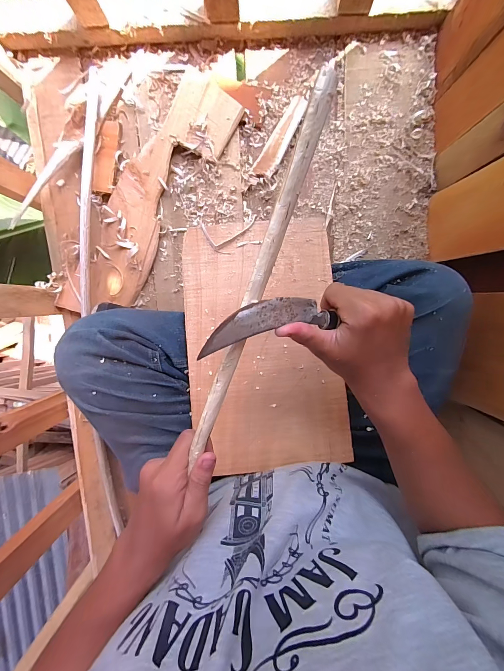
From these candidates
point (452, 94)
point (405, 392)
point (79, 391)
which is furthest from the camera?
point (452, 94)

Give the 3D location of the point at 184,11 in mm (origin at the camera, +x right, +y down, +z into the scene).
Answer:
(-104, -501, 466)

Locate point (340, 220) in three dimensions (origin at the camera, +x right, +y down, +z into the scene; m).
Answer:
(0.160, -0.207, 0.537)

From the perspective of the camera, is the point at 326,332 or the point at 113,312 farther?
the point at 113,312

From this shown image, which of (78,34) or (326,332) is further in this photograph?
(78,34)

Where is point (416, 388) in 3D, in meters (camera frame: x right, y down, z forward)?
(0.155, 0.050, 0.275)

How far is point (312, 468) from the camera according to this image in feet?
1.13

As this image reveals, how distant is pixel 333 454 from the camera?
0.37 m

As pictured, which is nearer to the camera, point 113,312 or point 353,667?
point 353,667

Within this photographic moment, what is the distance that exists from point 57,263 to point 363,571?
25.71 inches

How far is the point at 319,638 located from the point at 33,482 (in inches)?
73.78

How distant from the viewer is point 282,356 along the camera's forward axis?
38.5 cm

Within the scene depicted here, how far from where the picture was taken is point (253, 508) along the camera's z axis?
0.30m

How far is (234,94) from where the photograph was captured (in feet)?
1.71

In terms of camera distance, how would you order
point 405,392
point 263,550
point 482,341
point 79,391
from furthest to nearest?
point 482,341, point 79,391, point 405,392, point 263,550

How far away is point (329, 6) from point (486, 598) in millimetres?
743

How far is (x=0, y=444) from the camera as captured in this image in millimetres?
429

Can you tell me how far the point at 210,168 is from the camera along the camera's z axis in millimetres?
528

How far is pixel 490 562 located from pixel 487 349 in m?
0.27

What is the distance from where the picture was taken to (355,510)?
336 mm

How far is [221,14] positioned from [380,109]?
0.29m

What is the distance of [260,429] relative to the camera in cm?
37.4

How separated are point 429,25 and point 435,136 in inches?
6.49
